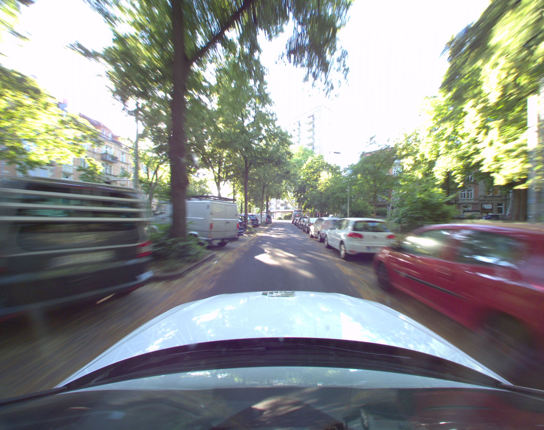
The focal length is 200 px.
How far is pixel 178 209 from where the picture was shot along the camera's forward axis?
236 inches

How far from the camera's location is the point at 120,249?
3125mm

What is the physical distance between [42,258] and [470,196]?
64065 millimetres

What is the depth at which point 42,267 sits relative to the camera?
2.49 meters

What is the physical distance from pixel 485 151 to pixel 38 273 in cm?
2352

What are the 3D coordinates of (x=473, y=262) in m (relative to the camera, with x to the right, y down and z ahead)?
(2.29, 0.55, 2.36)

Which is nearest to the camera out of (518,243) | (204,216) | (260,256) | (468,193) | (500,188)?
(518,243)

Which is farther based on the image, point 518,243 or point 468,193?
point 468,193

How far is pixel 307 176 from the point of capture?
3678 cm

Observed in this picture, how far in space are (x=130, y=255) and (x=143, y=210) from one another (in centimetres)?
71

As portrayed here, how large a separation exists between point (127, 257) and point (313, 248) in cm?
742

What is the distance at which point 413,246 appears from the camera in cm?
354

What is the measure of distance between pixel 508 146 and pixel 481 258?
55.6ft

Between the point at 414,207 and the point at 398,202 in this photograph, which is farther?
the point at 398,202

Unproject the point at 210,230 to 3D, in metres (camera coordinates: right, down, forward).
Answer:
(-2.66, 0.66, 8.28)

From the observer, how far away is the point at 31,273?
2.44 meters

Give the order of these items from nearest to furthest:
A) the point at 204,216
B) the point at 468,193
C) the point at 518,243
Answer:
the point at 518,243
the point at 204,216
the point at 468,193

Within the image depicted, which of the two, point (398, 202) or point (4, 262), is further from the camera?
point (398, 202)

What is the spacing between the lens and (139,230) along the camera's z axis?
3.36 metres

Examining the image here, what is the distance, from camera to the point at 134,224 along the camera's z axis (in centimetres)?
329

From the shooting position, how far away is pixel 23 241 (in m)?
2.39

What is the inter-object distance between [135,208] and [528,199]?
13969mm

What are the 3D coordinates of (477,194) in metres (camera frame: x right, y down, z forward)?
(44.82, -4.15, 45.11)
